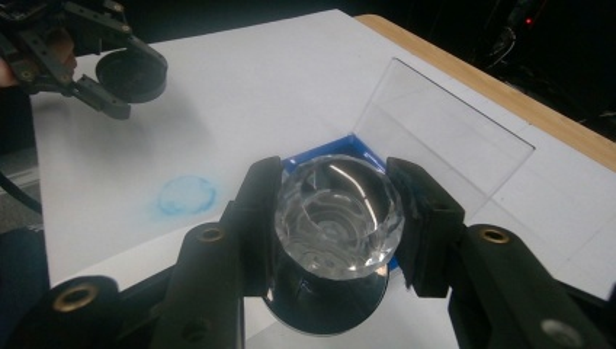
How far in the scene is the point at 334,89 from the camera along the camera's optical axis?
0.41 meters

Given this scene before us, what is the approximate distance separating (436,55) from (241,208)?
55.0cm

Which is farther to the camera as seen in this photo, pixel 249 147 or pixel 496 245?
pixel 249 147

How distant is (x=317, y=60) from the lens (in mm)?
455

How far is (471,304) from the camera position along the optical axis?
0.226 feet

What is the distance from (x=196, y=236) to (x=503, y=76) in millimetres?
2116

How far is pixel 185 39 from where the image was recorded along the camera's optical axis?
0.47m

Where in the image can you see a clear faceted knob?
[339, 208]

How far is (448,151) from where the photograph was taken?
0.26 meters

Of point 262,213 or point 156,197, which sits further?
point 156,197

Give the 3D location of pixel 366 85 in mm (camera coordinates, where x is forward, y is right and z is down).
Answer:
(419, 80, -120)

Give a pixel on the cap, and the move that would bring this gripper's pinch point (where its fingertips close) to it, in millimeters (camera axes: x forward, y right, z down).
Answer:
(132, 74), offset (161, -161, -96)

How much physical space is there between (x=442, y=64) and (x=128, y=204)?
19.20 inches

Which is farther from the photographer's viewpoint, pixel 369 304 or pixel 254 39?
pixel 254 39

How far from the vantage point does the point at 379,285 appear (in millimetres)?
99

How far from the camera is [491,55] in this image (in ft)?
5.51

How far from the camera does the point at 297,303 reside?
0.312 feet

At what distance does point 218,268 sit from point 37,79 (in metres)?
0.27

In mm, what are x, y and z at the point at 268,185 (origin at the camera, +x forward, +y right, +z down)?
(90, -11, 3)
